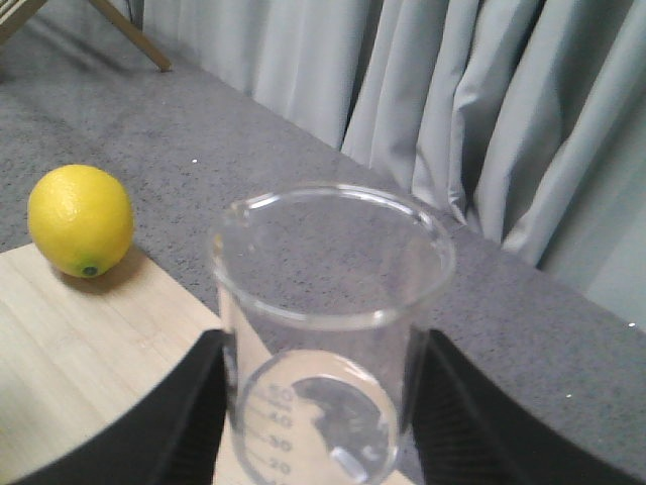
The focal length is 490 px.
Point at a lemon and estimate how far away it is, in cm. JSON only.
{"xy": [79, 211], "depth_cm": 31.8}
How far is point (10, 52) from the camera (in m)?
0.703
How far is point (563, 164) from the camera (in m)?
0.468
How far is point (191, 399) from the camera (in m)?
0.084
